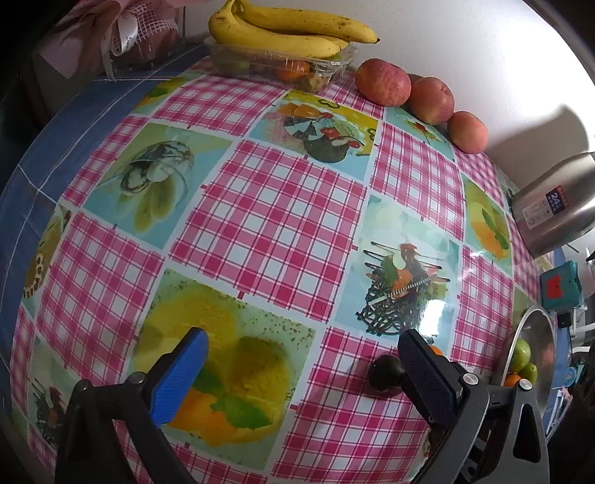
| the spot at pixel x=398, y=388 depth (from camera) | 14.6 cm. |
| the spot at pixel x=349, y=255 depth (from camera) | 16.9 cm. |
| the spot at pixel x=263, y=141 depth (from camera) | 18.5 cm. |
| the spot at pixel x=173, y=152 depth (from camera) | 16.6 cm. |
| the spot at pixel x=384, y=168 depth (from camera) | 20.3 cm. |
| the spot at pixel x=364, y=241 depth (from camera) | 17.6 cm. |
